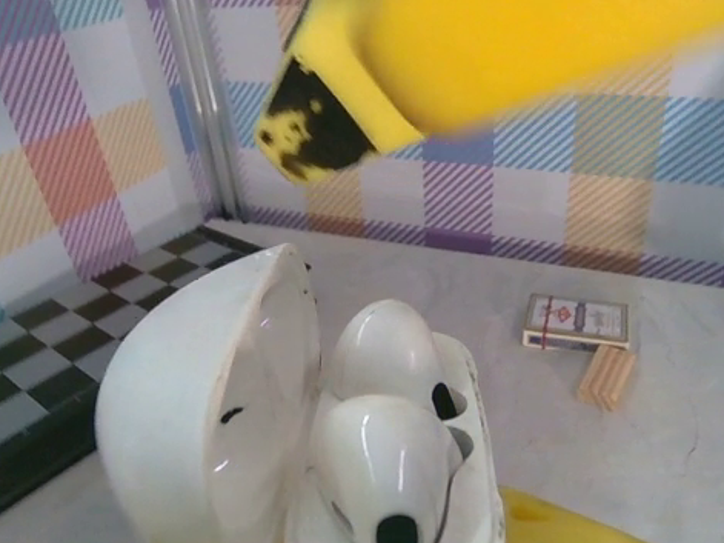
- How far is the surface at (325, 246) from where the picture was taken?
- 728 mm
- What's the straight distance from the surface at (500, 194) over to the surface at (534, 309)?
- 214 mm
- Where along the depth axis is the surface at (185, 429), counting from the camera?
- 48 mm
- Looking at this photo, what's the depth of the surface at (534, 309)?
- 540 mm
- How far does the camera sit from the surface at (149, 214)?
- 771 mm
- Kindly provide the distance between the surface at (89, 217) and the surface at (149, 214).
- 89 mm
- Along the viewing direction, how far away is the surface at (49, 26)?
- 621 mm
